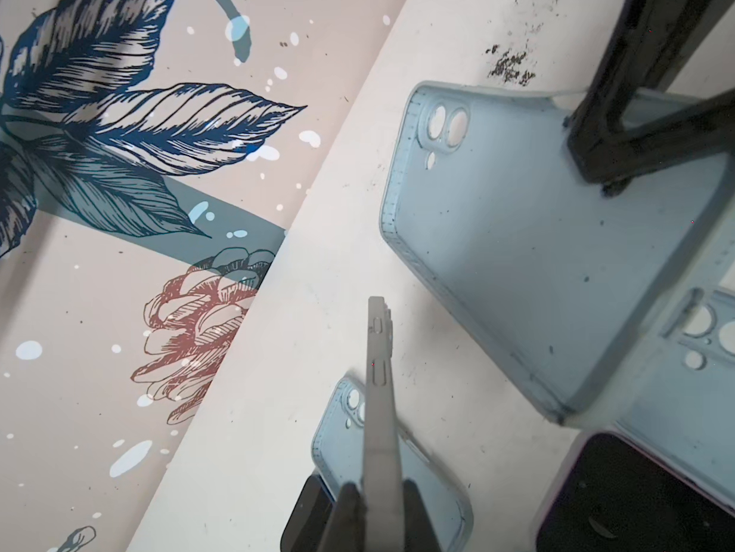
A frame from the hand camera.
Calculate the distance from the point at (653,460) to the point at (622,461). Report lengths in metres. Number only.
0.013
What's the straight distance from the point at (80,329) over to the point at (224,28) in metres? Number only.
0.358
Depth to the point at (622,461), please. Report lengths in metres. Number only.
0.184
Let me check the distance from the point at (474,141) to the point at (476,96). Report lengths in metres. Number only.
0.016
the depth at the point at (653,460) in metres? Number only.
0.176
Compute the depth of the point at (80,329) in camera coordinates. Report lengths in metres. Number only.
0.480
